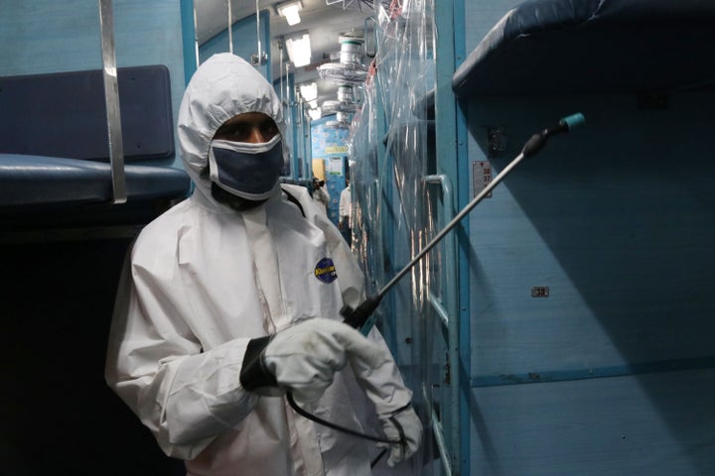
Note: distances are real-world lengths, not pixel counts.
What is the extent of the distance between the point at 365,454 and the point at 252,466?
0.38 metres

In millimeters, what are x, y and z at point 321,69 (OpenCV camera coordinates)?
(-476, -2210, 6879)

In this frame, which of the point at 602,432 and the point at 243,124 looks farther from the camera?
the point at 602,432

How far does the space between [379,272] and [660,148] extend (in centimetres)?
203

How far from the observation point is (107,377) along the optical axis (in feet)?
4.45

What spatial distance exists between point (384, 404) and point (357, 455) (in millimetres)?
166

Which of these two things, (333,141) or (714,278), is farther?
(333,141)

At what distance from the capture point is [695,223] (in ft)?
6.29

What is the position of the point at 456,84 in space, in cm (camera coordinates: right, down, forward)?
(33, -51, 174)

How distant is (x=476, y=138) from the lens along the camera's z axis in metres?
1.84

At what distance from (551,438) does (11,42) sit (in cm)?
267

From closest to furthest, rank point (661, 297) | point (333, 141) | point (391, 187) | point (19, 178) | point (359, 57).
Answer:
point (19, 178)
point (661, 297)
point (391, 187)
point (359, 57)
point (333, 141)

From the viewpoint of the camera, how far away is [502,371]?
1.93m

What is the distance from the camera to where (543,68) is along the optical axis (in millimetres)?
1471

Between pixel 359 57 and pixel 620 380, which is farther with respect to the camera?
pixel 359 57

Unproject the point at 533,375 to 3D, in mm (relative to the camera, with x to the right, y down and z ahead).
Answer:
(648, 506, 1926)

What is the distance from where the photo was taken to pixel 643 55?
1.35 m

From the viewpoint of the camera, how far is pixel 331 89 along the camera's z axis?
12.1 metres

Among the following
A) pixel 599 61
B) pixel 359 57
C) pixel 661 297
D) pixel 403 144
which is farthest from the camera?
pixel 359 57

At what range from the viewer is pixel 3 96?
211 centimetres

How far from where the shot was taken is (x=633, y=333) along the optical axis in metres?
1.94

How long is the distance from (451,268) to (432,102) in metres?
0.81

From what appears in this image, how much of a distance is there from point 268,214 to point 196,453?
0.67m
